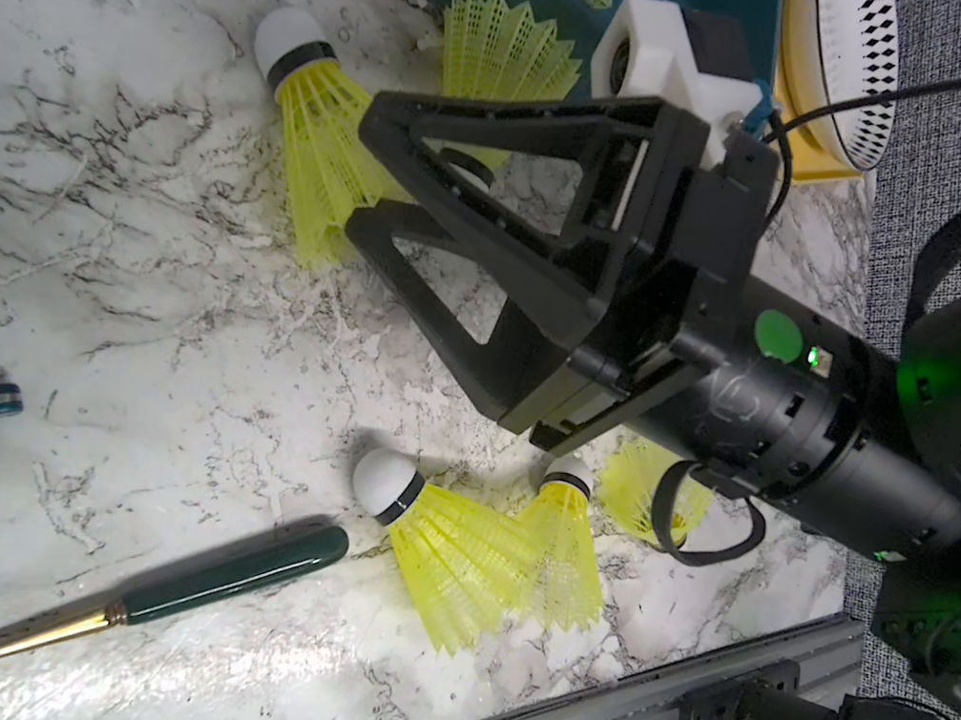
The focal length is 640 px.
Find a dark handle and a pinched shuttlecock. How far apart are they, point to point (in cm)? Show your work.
Dark handle: pixel (297, 555), depth ≈ 24.1 cm
Pinched shuttlecock: pixel (335, 177), depth ≈ 21.0 cm
Offset across the image ≈ 12.4 cm
Depth offset = 24.1 - 21.0 = 3.1 cm
Distance = sqrt(offset across the image^2 + depth offset^2) = sqrt(12.4^2 + 3.1^2) = 12.8 cm
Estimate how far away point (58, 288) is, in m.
0.19
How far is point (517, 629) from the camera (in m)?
0.34
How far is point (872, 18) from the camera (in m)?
0.58
